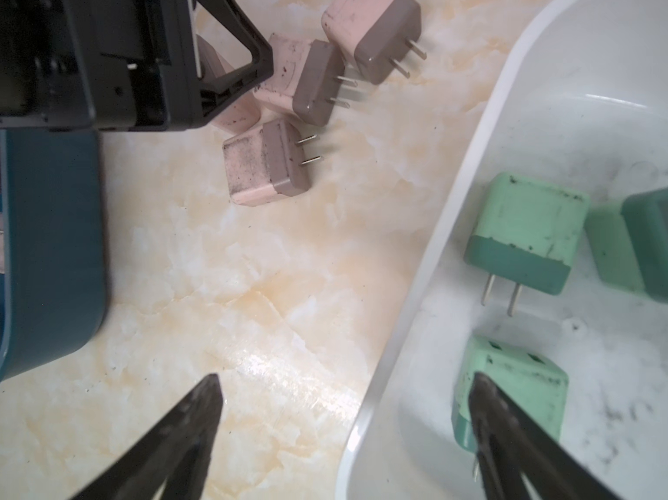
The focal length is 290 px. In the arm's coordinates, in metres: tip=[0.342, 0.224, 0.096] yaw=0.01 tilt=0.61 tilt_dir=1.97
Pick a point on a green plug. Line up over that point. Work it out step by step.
Green plug: pixel (529, 222)
Where the gripper would land: (385, 338)
Gap right in the picture ≈ 0.072 m
Gap up in the picture ≈ 0.060 m
Picture right, in the arm's axes = (cos(yaw), sin(yaw)) = (cos(0.01), sin(0.01)) = (1.000, 0.010)
Picture up, in the arm's axes = (-sin(yaw), cos(yaw)) = (-0.010, 1.000)
Move = gap right × picture right + gap up × picture up = 0.072 × (1.000, 0.010) + 0.060 × (-0.010, 1.000) = (0.071, 0.061) m
Target = tip + move = (0.342, 0.224) + (0.071, 0.061) = (0.413, 0.285) m
Distance to move = √(0.071² + 0.061²) = 0.094 m
Lined up before moving (within 0.02 m)? 0.094 ≥ 0.02, so no
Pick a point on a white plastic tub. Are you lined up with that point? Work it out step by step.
White plastic tub: pixel (630, 101)
Where the gripper would land: (385, 338)
Gap right in the picture ≈ 0.129 m
Gap up in the picture ≈ 0.121 m
Picture right, in the arm's axes = (cos(yaw), sin(yaw)) = (cos(0.01), sin(0.01)) = (1.000, 0.010)
Picture up, in the arm's axes = (-sin(yaw), cos(yaw)) = (-0.010, 1.000)
Move = gap right × picture right + gap up × picture up = 0.129 × (1.000, 0.010) + 0.121 × (-0.010, 1.000) = (0.128, 0.122) m
Target = tip + move = (0.342, 0.224) + (0.128, 0.122) = (0.470, 0.346) m
Distance to move = √(0.128² + 0.122²) = 0.177 m
Lined up (within 0.02 m)? 0.177 ≥ 0.02, so no
